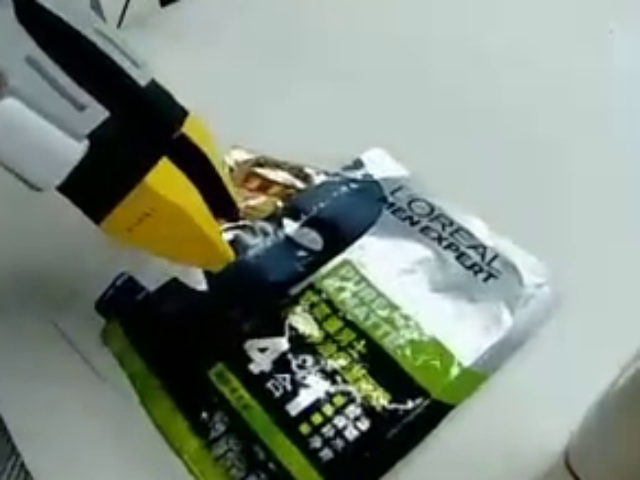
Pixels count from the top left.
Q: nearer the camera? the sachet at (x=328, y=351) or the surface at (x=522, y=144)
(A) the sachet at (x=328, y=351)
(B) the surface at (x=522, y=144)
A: (A)
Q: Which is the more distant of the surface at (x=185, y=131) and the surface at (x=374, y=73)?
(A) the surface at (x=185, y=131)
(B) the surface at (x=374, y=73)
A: (B)
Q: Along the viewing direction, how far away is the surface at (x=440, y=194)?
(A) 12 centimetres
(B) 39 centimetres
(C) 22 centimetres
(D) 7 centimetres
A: (C)
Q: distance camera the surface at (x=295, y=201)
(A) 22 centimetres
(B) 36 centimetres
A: (A)
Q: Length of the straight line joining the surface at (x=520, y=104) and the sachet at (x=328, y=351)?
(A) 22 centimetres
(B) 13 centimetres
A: (A)
